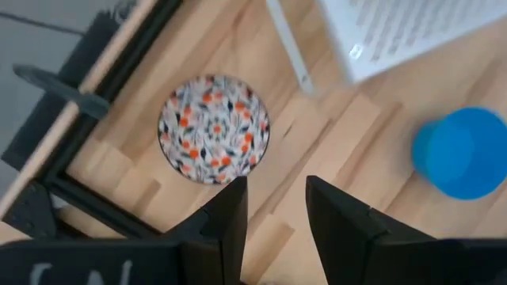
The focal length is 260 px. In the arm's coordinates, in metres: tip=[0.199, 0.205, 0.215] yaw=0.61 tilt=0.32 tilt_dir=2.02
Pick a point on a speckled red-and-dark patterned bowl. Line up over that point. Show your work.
Speckled red-and-dark patterned bowl: pixel (214, 122)
Where the gripper would land: (257, 156)
Gap right in the picture ≈ -0.052 m
Gap up in the picture ≈ 0.041 m
Picture right, in the arm's axes = (cos(yaw), sin(yaw)) = (cos(0.61), sin(0.61)) = (0.820, 0.573)
Picture up, in the arm's axes = (-sin(yaw), cos(yaw)) = (-0.573, 0.820)
Move = gap right × picture right + gap up × picture up = -0.052 × (0.820, 0.573) + 0.041 × (-0.573, 0.820) = (-0.066, 0.004) m
Target = tip + move = (0.199, 0.205) + (-0.066, 0.004) = (0.133, 0.209) m
Distance to move = √((-0.066)² + 0.004²) = 0.066 m
Already lined up (within 0.02 m)? 0.066 ≥ 0.02, so no
